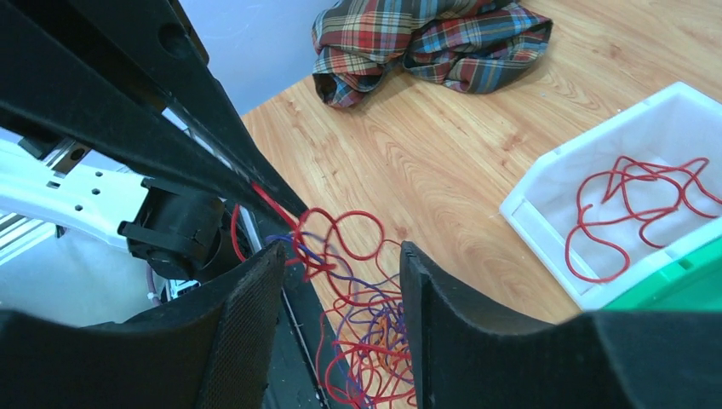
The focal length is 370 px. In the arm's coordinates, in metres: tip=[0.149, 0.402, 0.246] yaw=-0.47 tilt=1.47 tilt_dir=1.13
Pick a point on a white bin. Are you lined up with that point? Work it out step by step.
White bin: pixel (665, 132)
Spot straight below the gripper: (423, 361)
Offset right in the picture ≈ 0.251 m
Offset up in the picture ≈ 0.180 m
Picture right, in the arm's axes = (cos(yaw), sin(yaw)) = (cos(-0.47), sin(-0.47)) = (0.892, -0.453)
Picture up, in the arm's axes = (-sin(yaw), cos(yaw)) = (0.453, 0.892)
Move = offset right · picture right + offset up · picture up = 0.251 · (0.892, -0.453) + 0.180 · (0.453, 0.892) = (0.305, 0.047) m
Target = tip + move = (0.149, 0.402) + (0.305, 0.047) = (0.454, 0.449) m
Length of the move = √(0.305² + 0.047²) = 0.309 m
Lined up (within 0.02 m)? 0.309 ≥ 0.02, so no
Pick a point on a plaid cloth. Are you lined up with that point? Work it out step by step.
Plaid cloth: pixel (467, 44)
Spot straight below the gripper: (423, 361)
Offset right in the picture ≈ 0.098 m
Offset up in the picture ≈ 0.356 m
Picture right, in the arm's axes = (cos(yaw), sin(yaw)) = (cos(-0.47), sin(-0.47)) = (0.892, -0.453)
Picture up, in the arm's axes = (-sin(yaw), cos(yaw)) = (0.453, 0.892)
Move = offset right · picture right + offset up · picture up = 0.098 · (0.892, -0.453) + 0.356 · (0.453, 0.892) = (0.249, 0.273) m
Target = tip + move = (0.149, 0.402) + (0.249, 0.273) = (0.398, 0.675) m
Length of the move = √(0.249² + 0.273²) = 0.369 m
Lined up (within 0.02 m)? 0.369 ≥ 0.02, so no
